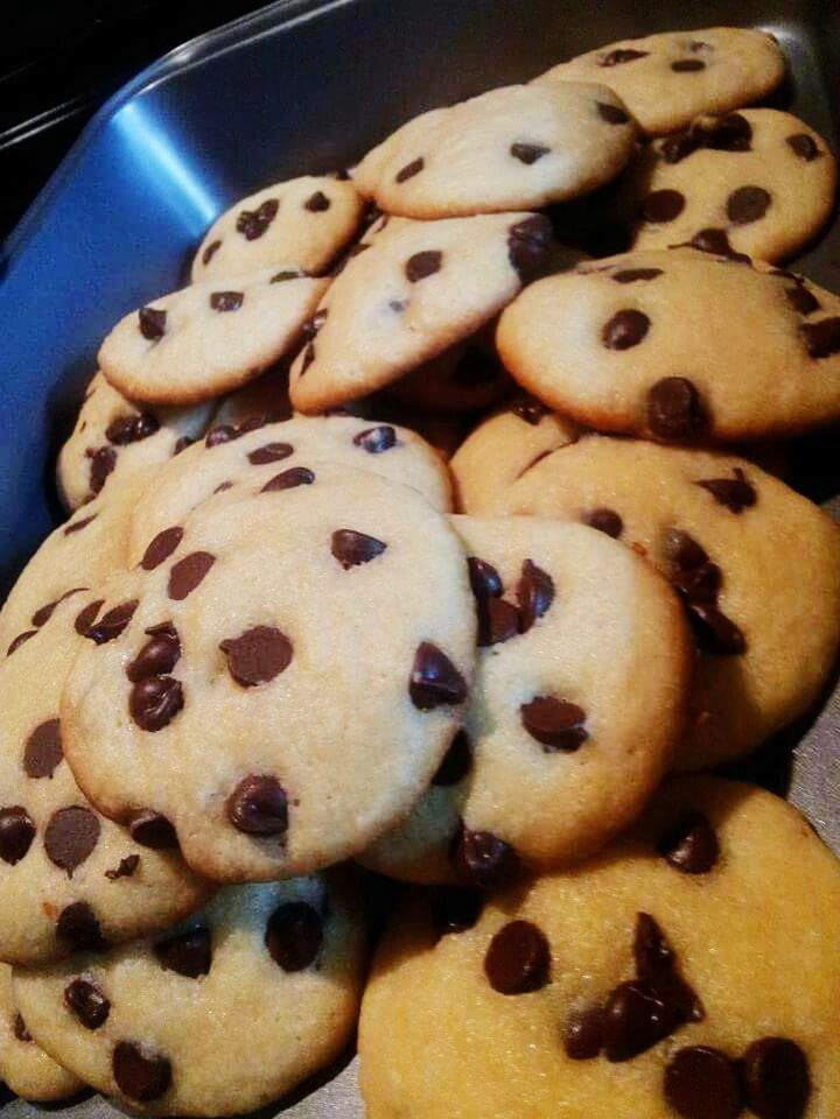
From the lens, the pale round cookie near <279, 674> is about 22 centimetres away.
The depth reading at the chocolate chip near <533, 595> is 22 centimetres.
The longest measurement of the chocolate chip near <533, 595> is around 1 centimetre.
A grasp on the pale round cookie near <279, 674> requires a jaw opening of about 7 centimetres.
